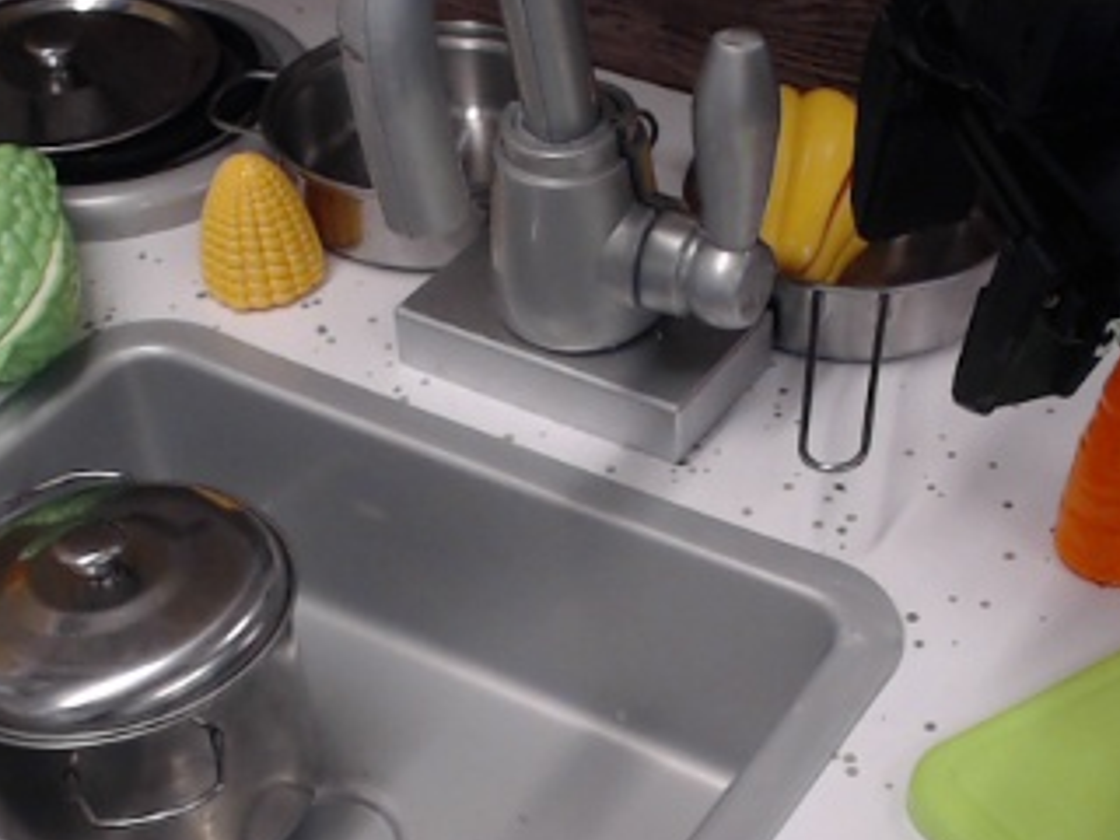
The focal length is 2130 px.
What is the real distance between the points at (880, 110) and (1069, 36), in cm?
6.5
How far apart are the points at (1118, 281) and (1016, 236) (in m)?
0.024
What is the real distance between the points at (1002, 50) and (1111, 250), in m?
0.043
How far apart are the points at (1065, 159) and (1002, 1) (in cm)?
3.2
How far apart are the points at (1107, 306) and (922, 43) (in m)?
0.077
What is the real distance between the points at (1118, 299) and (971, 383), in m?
0.044
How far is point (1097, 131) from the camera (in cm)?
40.3
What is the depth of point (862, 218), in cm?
47.0
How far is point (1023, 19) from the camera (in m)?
0.391
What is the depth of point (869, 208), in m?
0.468
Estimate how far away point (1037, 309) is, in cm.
40.7
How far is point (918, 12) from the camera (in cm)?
43.8
